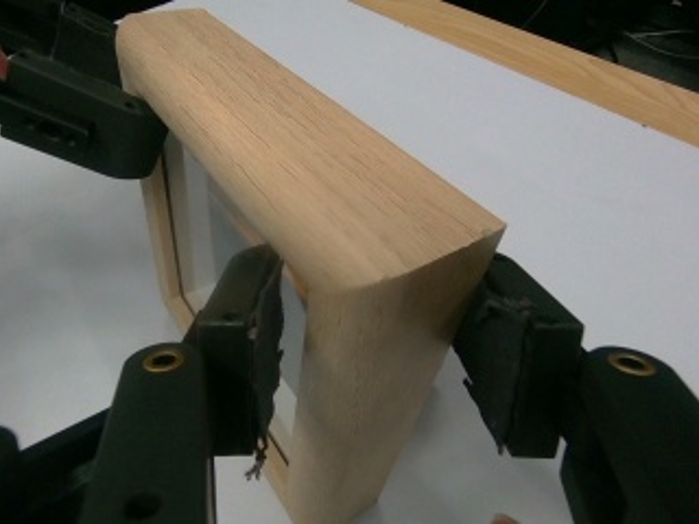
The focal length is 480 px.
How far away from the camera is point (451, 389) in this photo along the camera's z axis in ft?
0.61

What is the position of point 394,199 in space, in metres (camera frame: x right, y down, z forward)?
(0.007, -0.010, 0.080)

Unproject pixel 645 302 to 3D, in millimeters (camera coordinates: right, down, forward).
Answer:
(128, 18, 213)

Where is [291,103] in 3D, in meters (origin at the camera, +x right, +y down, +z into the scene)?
(-0.012, -0.033, 0.099)

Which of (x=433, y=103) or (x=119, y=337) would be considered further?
(x=433, y=103)

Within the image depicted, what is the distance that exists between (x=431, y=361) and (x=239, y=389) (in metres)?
0.04

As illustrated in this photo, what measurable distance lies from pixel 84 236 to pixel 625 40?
6.178 feet

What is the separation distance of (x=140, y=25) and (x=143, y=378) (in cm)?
10.6

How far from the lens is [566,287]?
219 millimetres

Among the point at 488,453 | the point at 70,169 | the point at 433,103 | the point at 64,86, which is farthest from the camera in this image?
the point at 433,103

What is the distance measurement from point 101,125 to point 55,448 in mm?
75

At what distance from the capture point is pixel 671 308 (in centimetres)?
21.1

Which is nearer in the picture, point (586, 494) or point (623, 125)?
point (586, 494)

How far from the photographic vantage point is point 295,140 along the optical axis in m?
0.09

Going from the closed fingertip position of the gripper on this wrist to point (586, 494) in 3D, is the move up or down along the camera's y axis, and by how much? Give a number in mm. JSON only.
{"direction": "down", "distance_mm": 26}

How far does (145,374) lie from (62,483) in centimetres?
1.9

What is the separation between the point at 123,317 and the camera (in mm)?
212

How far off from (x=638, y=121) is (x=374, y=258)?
0.34m

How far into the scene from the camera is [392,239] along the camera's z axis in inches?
2.86

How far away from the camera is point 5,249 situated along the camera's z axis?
0.24 m

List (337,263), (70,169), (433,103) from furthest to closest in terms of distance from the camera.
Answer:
(433,103), (70,169), (337,263)

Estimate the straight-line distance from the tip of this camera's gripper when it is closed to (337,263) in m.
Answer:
0.04

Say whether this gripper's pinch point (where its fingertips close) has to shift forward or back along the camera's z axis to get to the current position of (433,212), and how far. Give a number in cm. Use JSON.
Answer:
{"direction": "back", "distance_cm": 3.4}

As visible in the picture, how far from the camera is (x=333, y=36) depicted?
1.275 feet

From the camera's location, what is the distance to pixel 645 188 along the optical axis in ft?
0.85

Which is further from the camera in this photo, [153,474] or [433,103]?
[433,103]

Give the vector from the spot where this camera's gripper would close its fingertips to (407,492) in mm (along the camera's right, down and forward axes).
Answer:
(18, 72, 51)
